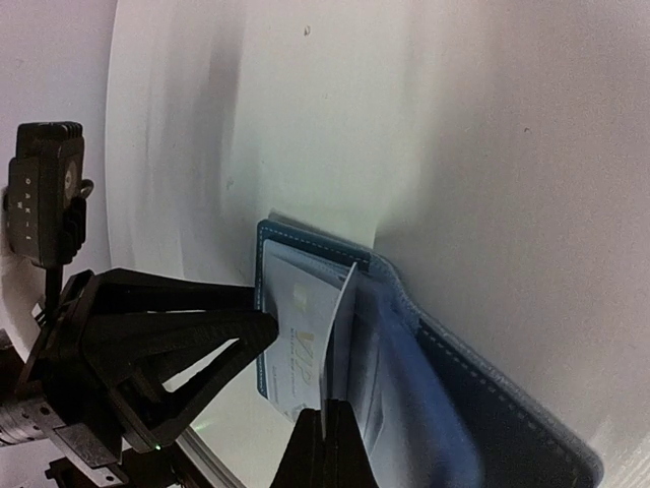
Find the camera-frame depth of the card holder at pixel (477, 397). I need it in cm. About 9.8 cm.
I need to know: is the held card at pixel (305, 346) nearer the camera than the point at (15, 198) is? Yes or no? No.
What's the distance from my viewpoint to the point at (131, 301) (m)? About 0.151 m.
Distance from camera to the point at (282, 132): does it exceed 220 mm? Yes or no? No.
